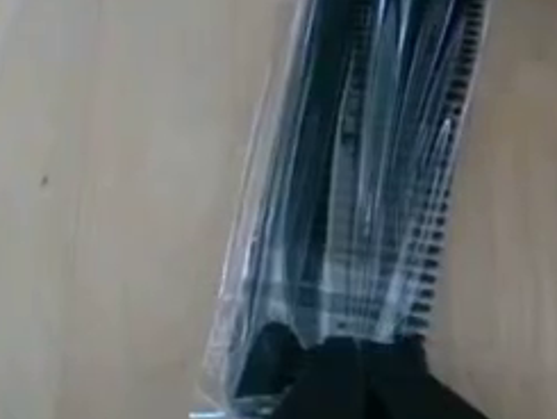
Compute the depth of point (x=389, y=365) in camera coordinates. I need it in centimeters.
That's 9.4 centimeters.
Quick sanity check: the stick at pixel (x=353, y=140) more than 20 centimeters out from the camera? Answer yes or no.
no
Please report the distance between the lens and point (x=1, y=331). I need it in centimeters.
Roughly 11.0 centimeters.
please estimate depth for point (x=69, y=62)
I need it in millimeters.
Maybe 119 millimeters.
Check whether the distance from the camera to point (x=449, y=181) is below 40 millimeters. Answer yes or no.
no
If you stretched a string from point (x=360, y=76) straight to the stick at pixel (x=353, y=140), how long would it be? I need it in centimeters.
It comes to 1.0 centimeters.
